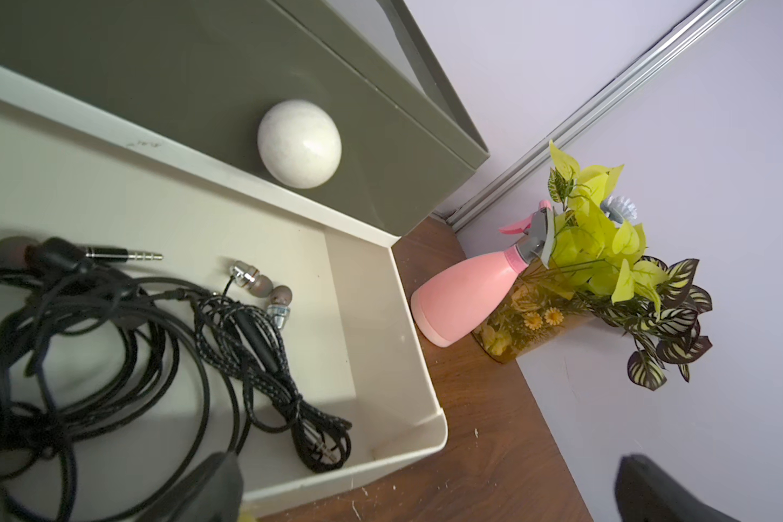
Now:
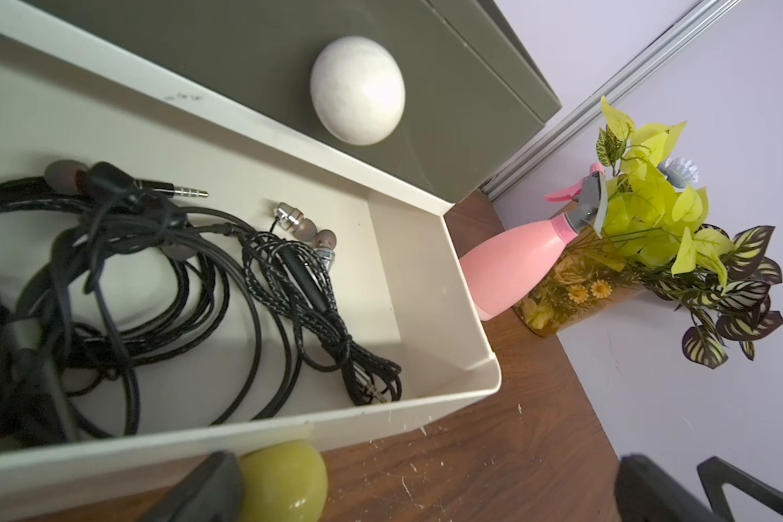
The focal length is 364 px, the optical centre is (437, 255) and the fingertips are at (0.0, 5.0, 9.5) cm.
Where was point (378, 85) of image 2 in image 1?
[315, 140]
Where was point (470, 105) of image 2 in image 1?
[406, 154]
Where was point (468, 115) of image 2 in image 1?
[405, 162]
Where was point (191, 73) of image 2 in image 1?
[150, 124]
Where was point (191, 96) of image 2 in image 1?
[150, 144]
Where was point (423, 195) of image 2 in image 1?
[372, 230]
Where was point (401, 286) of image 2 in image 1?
[355, 334]
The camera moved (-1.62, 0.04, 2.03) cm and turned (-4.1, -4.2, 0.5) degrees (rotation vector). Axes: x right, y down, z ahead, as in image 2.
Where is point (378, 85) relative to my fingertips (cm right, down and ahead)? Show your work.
Match in image 1: (315, 140)
Lens distortion: small
Without the rotation = (315, 140) rotated by (4.1, 4.2, -0.5) degrees = (340, 114)
Disparity in x = 340 − 378 = -38 px
Pixels from centre = 340 − 437 = -97 px
Depth = (focal length × move right − pixels from centre × move ahead) ÷ disparity = (364 × (-1.62) − (-97) × 2.03) ÷ (-38) = (-589.68 − (-196.91)) ÷ (-38) = -392.77 ÷ (-38) = 10.3 cm
Right of the camera ≈ -1.7 cm
Down from the camera ≈ -4.5 cm
Offset = (right, down, depth) − fingertips = (-1.7, -4.5, 10.3) − (0.0, 5.0, 9.5) = (-1.7, -9.5, 0.8) cm
If I closed now, would that point be between the fingertips? no
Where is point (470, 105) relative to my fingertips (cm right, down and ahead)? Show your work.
Match in image 1: (406, 154)
Lens distortion: small
Without the rotation = (406, 154) rotated by (4.1, 4.2, -0.5) degrees = (431, 126)
Disparity in x = 431 − 470 = -39 px
Pixels from centre = 431 − 437 = -6 px
Depth = (focal length × move right − pixels from centre × move ahead) ÷ disparity = (364 × (-1.62) − (-6) × 2.03) ÷ (-39) = (-589.68 − (-12.18)) ÷ (-39) = -577.5 ÷ (-39) = 14.8 cm
Right of the camera ≈ 1.4 cm
Down from the camera ≈ -5.7 cm
Offset = (right, down, depth) − fingertips = (1.4, -5.7, 14.8) − (0.0, 5.0, 9.5) = (1.4, -10.7, 5.3) cm
If I closed now, would that point be between the fingertips? no
